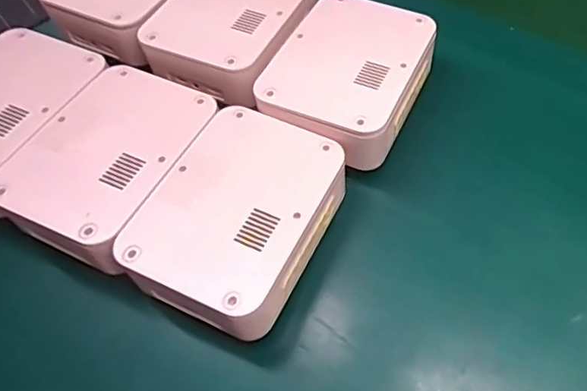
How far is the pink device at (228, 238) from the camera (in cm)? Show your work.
Edges: (283, 122), (179, 310)
Real size ≈ 13.7 cm
Size in the image = √((283 − 179)² + (310 − 122)²) = 215 px
Focal length ≈ 540 px
Depth = focal length × real size ÷ size in the image = 540 × 13.7 ÷ 215 = 34.4 cm
